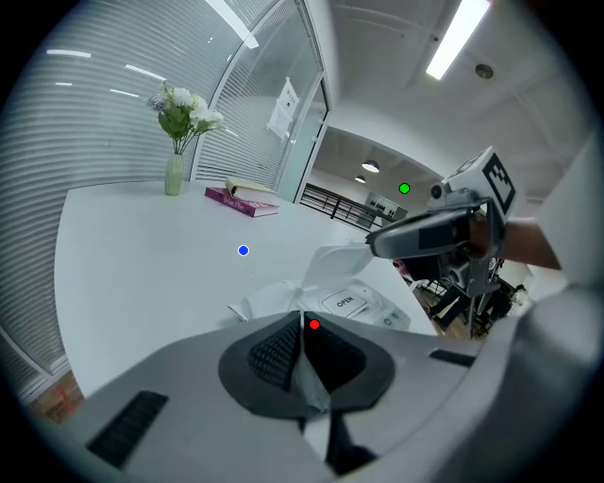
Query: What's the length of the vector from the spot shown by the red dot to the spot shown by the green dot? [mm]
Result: Roughly 4328 mm
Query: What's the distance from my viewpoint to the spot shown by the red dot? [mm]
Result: Roughly 88 mm
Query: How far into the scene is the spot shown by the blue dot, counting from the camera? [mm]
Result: Roughly 239 mm
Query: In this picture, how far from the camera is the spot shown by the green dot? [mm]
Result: Roughly 3134 mm
